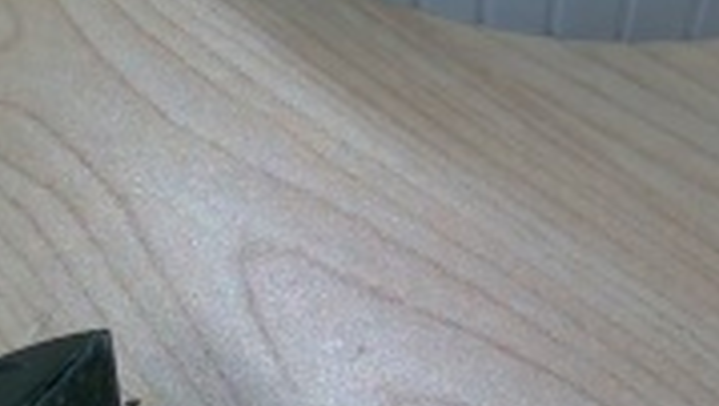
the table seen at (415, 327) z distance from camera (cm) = 10.5
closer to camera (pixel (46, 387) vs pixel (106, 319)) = pixel (46, 387)
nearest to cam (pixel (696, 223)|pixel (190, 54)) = pixel (696, 223)
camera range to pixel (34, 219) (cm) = 12.1
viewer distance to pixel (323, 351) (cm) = 10.5
